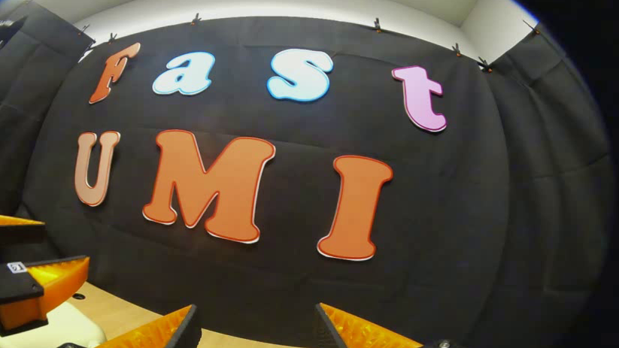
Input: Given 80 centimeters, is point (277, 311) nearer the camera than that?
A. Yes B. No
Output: A
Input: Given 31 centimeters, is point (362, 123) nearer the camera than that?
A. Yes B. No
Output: B
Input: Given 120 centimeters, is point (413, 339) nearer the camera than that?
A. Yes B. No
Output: A
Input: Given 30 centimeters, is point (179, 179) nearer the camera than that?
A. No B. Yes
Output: A
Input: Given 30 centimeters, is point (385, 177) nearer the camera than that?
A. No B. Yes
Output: A
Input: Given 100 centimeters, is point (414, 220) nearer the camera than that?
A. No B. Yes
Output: B
